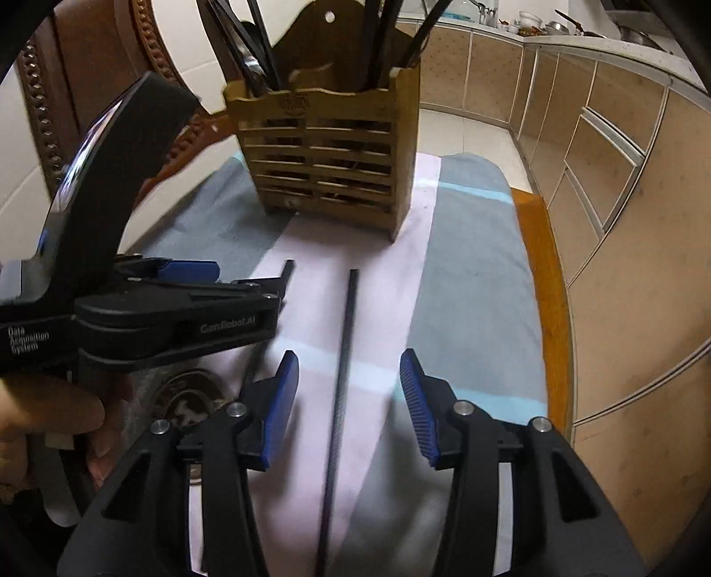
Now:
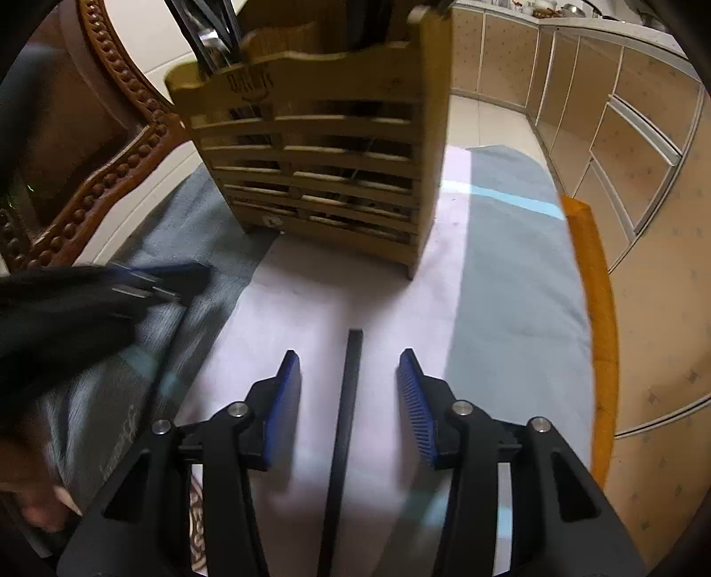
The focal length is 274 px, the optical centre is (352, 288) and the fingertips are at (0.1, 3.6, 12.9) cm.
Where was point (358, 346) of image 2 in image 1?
[355, 283]
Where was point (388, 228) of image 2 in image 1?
[376, 202]
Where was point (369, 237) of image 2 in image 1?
[363, 210]
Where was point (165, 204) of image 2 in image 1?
[195, 192]
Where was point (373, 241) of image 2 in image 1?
[366, 213]
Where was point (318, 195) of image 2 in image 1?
[329, 181]
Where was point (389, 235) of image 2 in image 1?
[377, 208]
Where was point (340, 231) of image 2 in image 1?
[343, 207]
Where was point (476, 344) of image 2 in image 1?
[439, 283]
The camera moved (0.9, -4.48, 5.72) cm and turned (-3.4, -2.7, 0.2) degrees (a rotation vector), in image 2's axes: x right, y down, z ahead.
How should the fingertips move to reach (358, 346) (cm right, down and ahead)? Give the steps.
Match in image 1: (355, 283)
Lens distortion: small
Corrected for the turn = (355, 283) rotated by (3.4, 2.7, -0.2) degrees = (368, 267)
Parallax in y = 267 - 346 = -79 px
Pixels from centre = 267 - 288 = -21 px
Depth = (focal length · move down - pixels from centre · move ahead) / parallax = (274 · (-4.48) - (-21) · 5.72) / (-79) = (-1227.52 - (-120.12)) / (-79) = -1107.4 / (-79) = 14.0 cm
Right of the camera = (x - centre x) · depth / focal length = (358 - 352) · 14.0 / 274 = 0.3 cm
Down from the camera = (y - centre y) · depth / focal length = (346 - 288) · 14.0 / 274 = 3.0 cm
From the fingertips = (right, down, depth) - fingertips = (0.3, 3.0, 14.0) - (0.1, 3.6, 12.9) = (0.2, -0.6, 1.1) cm
Between the fingers? maybe
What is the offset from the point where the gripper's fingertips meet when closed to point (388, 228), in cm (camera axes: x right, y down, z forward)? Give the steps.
Match in image 1: (376, 202)
Lens distortion: small
Corrected for the turn = (376, 202) rotated by (3.4, 2.7, -0.2) degrees = (389, 183)
Parallax in y = 183 - 228 = -45 px
Pixels from centre = 183 - 288 = -105 px
Depth = (focal length · move down - pixels from centre · move ahead) / parallax = (274 · (-4.48) - (-105) · 5.72) / (-45) = (-1227.52 - (-600.6)) / (-45) = -626.92 / (-45) = 13.9 cm
Right of the camera = (x - centre x) · depth / focal length = (388 - 352) · 13.9 / 274 = 1.8 cm
Down from the camera = (y - centre y) · depth / focal length = (228 - 288) · 13.9 / 274 = -3.0 cm
From the fingertips = (right, down, depth) - fingertips = (1.8, -3.0, 13.9) - (0.1, 3.6, 12.9) = (1.7, -6.6, 1.0) cm
Between the fingers? no
